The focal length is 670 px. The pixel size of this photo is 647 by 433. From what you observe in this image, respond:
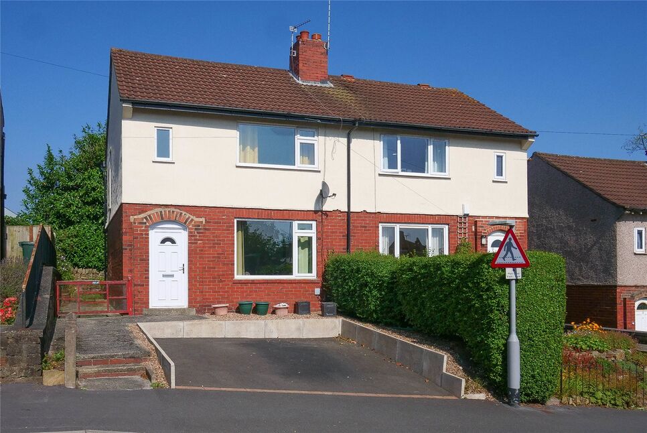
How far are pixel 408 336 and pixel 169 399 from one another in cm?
587

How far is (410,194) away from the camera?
19562 mm

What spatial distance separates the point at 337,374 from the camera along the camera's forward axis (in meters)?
11.9

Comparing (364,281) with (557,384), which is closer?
(557,384)

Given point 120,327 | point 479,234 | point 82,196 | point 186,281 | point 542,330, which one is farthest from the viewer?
point 82,196

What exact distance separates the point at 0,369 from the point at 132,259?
6670mm

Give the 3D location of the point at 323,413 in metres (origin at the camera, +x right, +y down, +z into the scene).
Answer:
(0.00, 2.68, 9.15)

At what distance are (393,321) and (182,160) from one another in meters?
6.79

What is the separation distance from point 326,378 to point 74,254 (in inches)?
804

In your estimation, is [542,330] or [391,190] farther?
[391,190]

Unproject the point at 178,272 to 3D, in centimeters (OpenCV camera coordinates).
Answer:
(-368, 142, 1709)

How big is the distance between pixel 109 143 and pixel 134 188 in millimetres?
6915

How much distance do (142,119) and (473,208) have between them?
985 cm

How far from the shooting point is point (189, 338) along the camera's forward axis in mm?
14562

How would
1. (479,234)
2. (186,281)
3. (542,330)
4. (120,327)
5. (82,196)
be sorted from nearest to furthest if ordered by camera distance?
1. (542,330)
2. (120,327)
3. (186,281)
4. (479,234)
5. (82,196)

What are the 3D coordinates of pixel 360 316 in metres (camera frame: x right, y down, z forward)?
(0.87, 2.39, 16.06)

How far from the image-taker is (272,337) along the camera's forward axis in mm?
15531

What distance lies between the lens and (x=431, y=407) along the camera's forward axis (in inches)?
397

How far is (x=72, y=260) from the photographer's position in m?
28.9

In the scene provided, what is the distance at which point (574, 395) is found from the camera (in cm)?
1159

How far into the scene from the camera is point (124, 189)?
54.6ft

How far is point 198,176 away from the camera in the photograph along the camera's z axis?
17.4m

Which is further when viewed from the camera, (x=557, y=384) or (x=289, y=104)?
(x=289, y=104)
